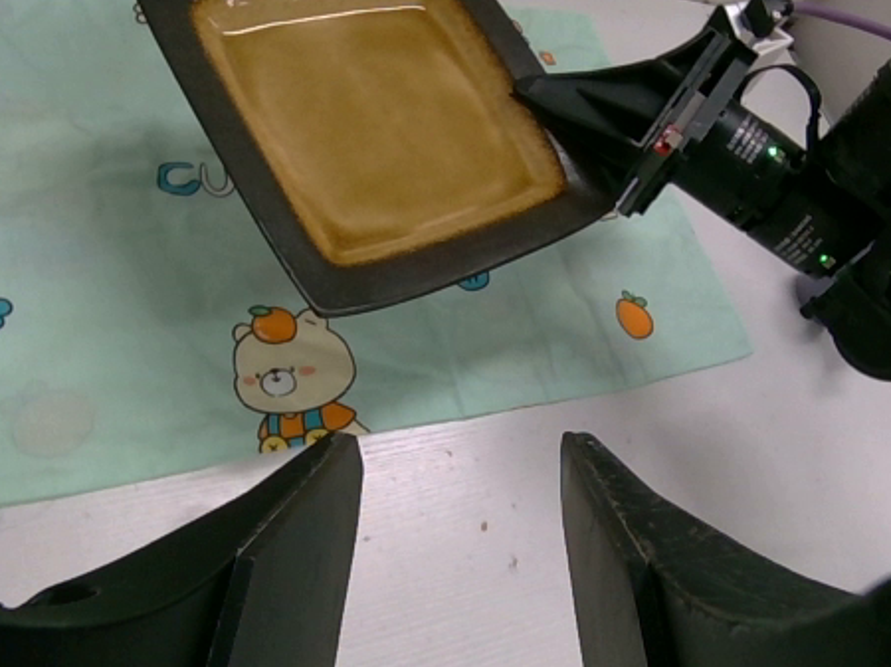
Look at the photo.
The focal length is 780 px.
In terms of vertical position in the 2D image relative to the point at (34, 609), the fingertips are further up.
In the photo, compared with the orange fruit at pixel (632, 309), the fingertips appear lower.
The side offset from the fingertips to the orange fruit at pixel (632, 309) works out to 11 cm right.
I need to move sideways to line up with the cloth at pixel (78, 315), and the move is 20 cm left.
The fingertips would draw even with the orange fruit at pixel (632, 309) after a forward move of 31 cm.
